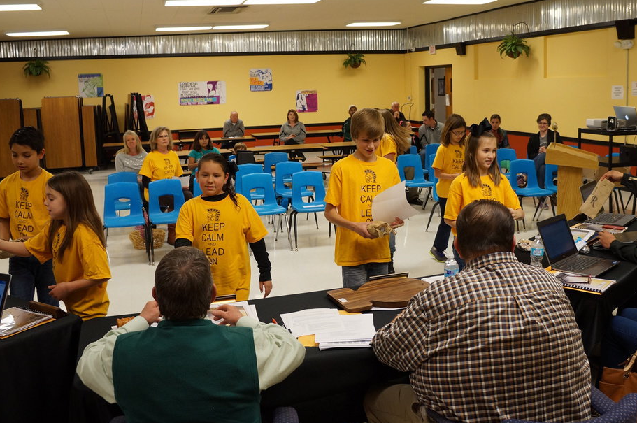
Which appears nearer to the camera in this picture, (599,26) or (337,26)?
(599,26)

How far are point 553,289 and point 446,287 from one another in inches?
14.7

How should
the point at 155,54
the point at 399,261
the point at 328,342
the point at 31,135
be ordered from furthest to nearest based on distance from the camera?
1. the point at 155,54
2. the point at 399,261
3. the point at 31,135
4. the point at 328,342

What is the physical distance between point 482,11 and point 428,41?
300 centimetres

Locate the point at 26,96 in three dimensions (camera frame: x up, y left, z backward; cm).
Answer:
(294, 745, -1662)

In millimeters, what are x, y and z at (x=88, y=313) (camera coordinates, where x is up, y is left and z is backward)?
(-520, 1173, -3351)

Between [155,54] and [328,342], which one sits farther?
[155,54]

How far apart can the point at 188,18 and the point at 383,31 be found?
6.61 meters

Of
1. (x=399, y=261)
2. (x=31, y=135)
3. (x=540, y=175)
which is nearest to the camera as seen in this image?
(x=31, y=135)

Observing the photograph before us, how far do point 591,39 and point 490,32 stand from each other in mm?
3119

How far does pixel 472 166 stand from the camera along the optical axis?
424 centimetres

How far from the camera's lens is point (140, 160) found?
895 centimetres

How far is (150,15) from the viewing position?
12201 millimetres

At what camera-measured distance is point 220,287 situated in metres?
3.46

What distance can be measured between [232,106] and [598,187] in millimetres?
14038

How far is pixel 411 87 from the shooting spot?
17910mm

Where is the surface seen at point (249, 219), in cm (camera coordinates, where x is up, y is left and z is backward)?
(-4, 37, -353)

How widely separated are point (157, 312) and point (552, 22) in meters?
11.1

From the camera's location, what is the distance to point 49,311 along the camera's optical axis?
9.98 feet

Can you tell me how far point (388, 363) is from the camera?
241cm

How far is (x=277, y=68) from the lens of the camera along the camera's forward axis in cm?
1740

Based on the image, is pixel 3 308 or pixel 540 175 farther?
pixel 540 175

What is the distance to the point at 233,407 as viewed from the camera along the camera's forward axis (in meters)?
2.00
